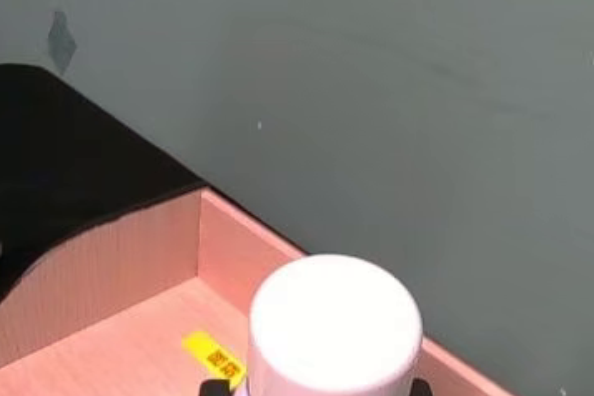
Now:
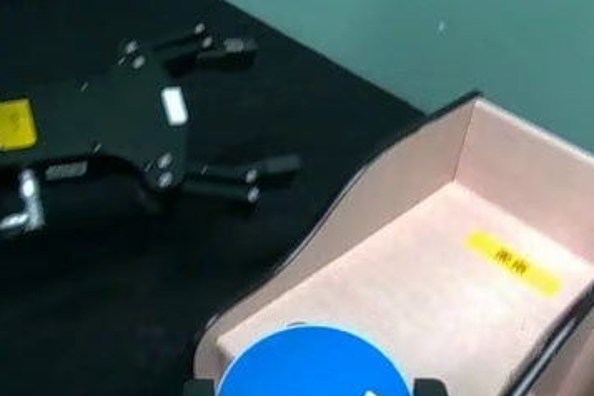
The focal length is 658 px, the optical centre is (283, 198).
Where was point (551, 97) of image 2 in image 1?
[353, 198]
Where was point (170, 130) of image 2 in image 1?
out of view
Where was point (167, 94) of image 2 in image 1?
out of view
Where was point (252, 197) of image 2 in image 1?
out of view
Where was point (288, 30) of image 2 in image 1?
[137, 127]
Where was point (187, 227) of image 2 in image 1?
out of view
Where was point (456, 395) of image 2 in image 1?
out of view
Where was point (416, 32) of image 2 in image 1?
[239, 131]
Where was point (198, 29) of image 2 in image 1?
out of view
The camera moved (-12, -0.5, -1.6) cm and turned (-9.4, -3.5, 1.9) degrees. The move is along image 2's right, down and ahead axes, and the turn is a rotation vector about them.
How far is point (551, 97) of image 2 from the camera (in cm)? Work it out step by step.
Match in image 1: (353, 198)
Lens distortion: small
Without the rotation = (353, 198) rotated by (9.4, 3.5, -1.9) degrees = (393, 86)
Parallax in x = 393 - 551 = -158 px
Pixels from centre = 393 - 283 = 110 px
Depth = (focal length × move right - pixels from centre × move ahead) / parallax = (658 × (-12) - 110 × (-1.6)) / (-158) = (-7896 - (-176)) / (-158) = -7720 / (-158) = 48.9 cm
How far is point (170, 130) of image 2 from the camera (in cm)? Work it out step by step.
Match in image 1: out of view, so can't triangulate
Depth by eye ≈ 31.5 cm
